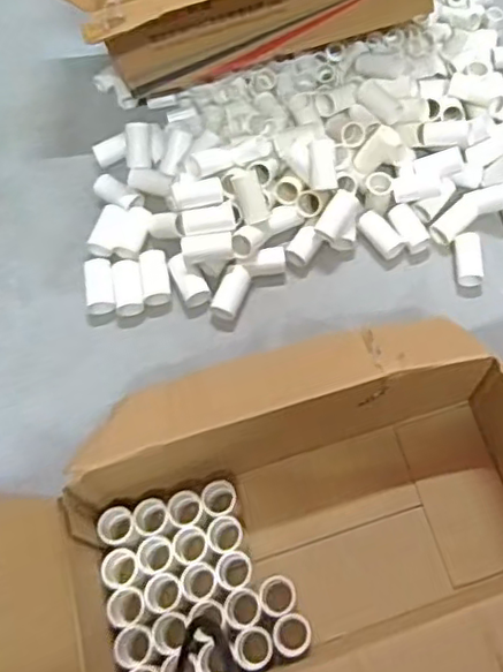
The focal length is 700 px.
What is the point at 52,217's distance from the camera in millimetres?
835

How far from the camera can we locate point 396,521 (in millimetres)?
671

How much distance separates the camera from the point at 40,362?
29.99 inches

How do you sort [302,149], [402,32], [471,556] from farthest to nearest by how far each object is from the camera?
[402,32] > [302,149] > [471,556]

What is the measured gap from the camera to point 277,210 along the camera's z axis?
0.780m

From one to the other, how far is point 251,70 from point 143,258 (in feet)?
0.925

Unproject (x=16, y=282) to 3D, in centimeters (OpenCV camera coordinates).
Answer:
(-25.5, -6.3, 80.5)

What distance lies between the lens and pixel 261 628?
60.4 cm

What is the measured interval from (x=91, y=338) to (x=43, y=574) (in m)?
0.289

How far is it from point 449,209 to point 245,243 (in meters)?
0.241

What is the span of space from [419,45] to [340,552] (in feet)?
1.984

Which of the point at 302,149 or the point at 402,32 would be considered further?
the point at 402,32

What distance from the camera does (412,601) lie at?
25.21 inches

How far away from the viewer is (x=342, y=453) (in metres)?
0.697

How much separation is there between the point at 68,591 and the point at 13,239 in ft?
1.398

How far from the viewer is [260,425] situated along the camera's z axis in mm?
623

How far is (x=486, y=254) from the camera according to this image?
2.576 feet

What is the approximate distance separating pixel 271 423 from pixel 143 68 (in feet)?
1.429

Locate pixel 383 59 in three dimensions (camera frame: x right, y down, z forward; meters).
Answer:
(0.154, -0.323, 0.770)

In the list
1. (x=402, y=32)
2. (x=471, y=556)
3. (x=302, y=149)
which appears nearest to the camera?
(x=471, y=556)

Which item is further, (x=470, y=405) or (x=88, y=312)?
(x=88, y=312)

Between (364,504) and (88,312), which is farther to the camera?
(88,312)

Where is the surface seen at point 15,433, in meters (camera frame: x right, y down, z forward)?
(-0.226, 0.090, 0.736)
